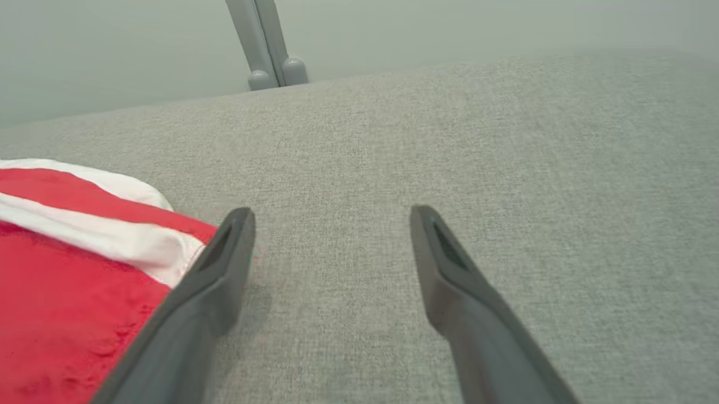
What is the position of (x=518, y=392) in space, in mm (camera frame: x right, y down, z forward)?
(25, 30, 65)

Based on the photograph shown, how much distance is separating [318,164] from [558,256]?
0.447 feet

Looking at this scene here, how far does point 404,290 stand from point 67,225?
0.174 metres

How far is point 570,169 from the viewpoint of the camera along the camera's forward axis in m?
0.219

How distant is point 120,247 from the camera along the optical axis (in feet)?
0.580

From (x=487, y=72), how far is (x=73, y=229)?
0.294 meters

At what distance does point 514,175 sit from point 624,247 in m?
0.060

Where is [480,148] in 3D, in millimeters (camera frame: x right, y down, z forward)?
(70, -31, 237)

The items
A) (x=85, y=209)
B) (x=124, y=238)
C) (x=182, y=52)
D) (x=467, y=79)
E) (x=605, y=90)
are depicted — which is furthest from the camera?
(x=182, y=52)

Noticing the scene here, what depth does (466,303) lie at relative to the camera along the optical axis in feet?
0.258

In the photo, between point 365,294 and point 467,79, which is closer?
point 365,294

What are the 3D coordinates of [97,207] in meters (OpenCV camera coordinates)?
(-0.143, 0.004, 0.200)

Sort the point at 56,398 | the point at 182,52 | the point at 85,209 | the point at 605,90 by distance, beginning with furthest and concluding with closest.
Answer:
the point at 182,52 → the point at 605,90 → the point at 85,209 → the point at 56,398

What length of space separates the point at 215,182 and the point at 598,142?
22.7 cm

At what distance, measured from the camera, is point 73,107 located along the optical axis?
65.9cm

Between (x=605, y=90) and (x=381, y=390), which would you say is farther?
(x=605, y=90)

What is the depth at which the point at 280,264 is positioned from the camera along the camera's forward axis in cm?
19.2

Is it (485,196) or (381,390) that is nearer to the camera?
(381,390)

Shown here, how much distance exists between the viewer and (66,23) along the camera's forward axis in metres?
0.552

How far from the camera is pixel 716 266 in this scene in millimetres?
174

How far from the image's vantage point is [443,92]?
0.951ft

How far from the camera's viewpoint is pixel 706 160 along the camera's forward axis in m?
0.218

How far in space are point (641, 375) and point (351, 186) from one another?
147 mm
